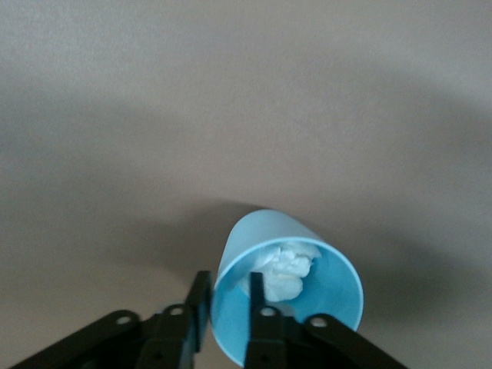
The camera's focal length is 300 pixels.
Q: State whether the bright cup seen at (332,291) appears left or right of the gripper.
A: right
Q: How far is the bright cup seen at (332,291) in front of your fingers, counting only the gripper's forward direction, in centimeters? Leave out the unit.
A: 0.9
